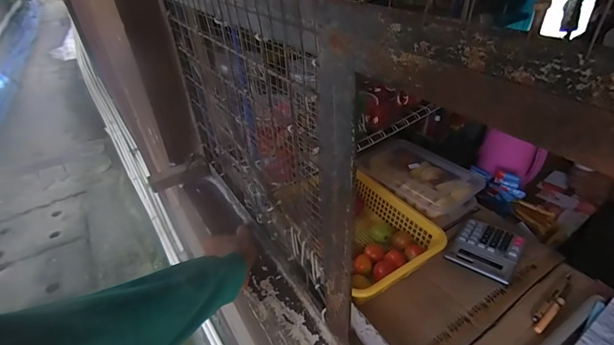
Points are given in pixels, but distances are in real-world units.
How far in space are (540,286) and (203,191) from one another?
2.302ft

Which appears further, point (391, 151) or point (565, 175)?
point (565, 175)

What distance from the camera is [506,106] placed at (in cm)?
16.2

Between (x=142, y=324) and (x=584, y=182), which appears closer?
(x=142, y=324)

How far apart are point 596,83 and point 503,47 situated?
1.51 inches

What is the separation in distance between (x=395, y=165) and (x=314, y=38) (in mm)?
568

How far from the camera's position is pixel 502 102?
0.536ft

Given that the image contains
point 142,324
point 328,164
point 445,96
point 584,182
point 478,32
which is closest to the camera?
point 478,32

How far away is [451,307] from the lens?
57.5 centimetres

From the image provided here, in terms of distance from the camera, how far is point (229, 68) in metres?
0.486

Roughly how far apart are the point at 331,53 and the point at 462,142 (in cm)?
119.5

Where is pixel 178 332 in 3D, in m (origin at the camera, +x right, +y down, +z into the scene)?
(-0.151, 0.188, 0.410)

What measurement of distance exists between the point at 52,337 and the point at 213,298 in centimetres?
19.1

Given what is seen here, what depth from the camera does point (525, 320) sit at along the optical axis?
566 mm

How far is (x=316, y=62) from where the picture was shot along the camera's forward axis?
11.13 inches

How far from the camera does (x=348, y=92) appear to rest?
0.262m

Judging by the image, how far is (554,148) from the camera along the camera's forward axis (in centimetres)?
15.0

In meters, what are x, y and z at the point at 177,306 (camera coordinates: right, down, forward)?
(-0.154, 0.160, 0.417)

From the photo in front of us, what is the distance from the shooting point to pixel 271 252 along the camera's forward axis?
0.622 meters

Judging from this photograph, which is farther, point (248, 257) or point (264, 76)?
point (248, 257)

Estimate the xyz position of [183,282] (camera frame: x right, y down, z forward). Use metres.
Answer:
(-0.157, 0.140, 0.443)

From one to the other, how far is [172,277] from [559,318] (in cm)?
59.0

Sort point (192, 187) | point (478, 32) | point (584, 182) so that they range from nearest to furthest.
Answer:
point (478, 32) < point (192, 187) < point (584, 182)
